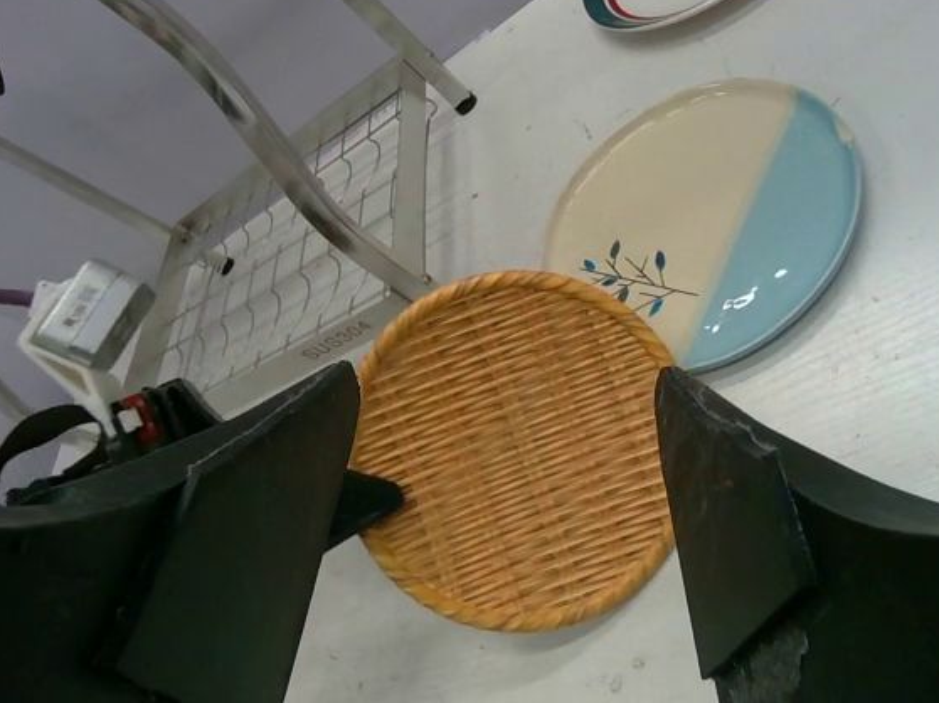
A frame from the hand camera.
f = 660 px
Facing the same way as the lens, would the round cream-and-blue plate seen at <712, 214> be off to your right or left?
right
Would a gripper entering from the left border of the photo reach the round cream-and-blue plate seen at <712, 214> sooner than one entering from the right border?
no
